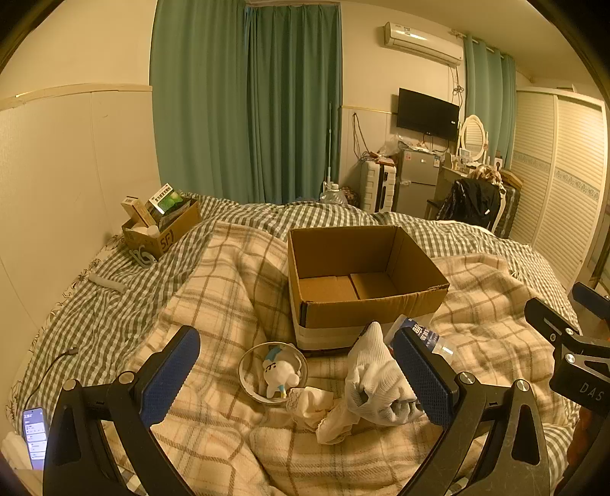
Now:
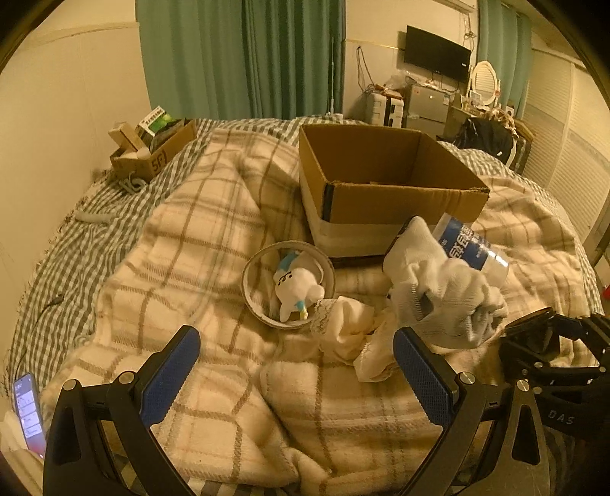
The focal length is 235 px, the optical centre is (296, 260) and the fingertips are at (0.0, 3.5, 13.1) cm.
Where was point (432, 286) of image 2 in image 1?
[367, 385]
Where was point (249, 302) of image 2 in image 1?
[243, 383]
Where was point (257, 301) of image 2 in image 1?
[250, 382]
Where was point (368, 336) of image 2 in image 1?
[328, 413]
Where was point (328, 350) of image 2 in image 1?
[300, 421]
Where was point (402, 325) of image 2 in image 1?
[348, 409]
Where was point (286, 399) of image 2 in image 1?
[267, 452]
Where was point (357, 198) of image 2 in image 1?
[326, 311]
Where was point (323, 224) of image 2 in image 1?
[301, 328]
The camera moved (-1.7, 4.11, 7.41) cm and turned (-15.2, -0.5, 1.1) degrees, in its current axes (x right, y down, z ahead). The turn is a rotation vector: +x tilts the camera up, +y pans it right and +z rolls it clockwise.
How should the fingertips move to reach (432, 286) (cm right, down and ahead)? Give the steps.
In image 1: (367, 385)
Lens distortion: significant, but it mostly cancels in the depth
With the camera's turn undone = (367, 385) rotated by (15.2, 0.5, -1.1) degrees = (364, 312)
Parallax in x = 364 - 432 = -68 px
Pixels from centre = 364 - 296 = 68 px
Depth = (focal length * move right - pixels from centre * move ahead) / parallax = (235 * (-1.7) - 68 * 7.41) / (-68) = (-399.5 - 503.88) / (-68) = -903.38 / (-68) = 13.3 cm
Right of the camera ~ 8.8 cm
Down from the camera ~ 1.6 cm
Offset = (right, down, depth) - fingertips = (8.8, 1.6, 13.3) - (0.0, 3.5, 13.1) = (8.8, -1.9, 0.2) cm
Between the fingers? no
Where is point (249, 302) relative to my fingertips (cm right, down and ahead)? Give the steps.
In image 1: (243, 383)
Lens distortion: too large to triangulate
Depth ~ 20.2 cm
Right of the camera = (x - centre x) * depth / focal length = (249 - 296) * 20.2 / 235 = -4.0 cm
Down from the camera = (y - centre y) * depth / focal length = (302 - 260) * 20.2 / 235 = 3.6 cm
Offset = (right, down, depth) - fingertips = (-4.0, 3.6, 20.2) - (0.0, 3.5, 13.1) = (-4.0, 0.1, 7.1) cm
Between the fingers? no
